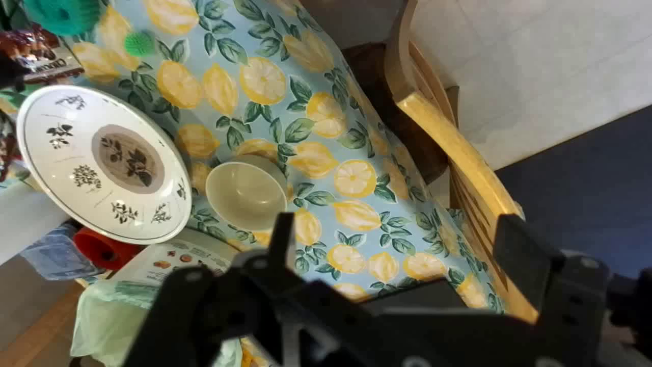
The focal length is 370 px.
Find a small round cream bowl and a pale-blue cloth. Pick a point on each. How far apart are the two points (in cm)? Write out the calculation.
Small round cream bowl: pixel (247, 193), depth ≈ 70.6 cm
Pale-blue cloth: pixel (351, 179), depth ≈ 65.4 cm
Difference in the image plane ≈ 19.6 cm
Depth difference = 70.6 − 65.4 = 5.2 cm
Straight-line distance = √(difference in the image plane² + depth difference²) = √(19.6² + 5.2²) = 20.3 cm
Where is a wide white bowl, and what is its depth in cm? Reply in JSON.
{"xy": [104, 163], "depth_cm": 76.2}
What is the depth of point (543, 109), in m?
1.265
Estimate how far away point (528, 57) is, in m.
1.186
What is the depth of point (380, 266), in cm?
75.8
